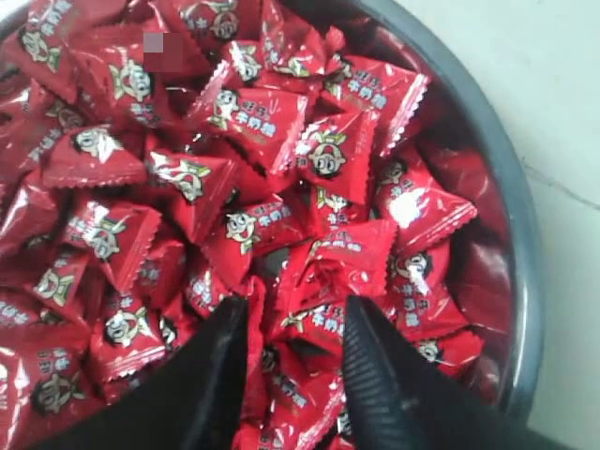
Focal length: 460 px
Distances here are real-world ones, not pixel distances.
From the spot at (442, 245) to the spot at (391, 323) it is 69mm.
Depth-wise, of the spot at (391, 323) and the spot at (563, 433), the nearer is the spot at (391, 323).
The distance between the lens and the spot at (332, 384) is 152mm.
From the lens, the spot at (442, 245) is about 161mm away.
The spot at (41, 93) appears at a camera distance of 170mm.
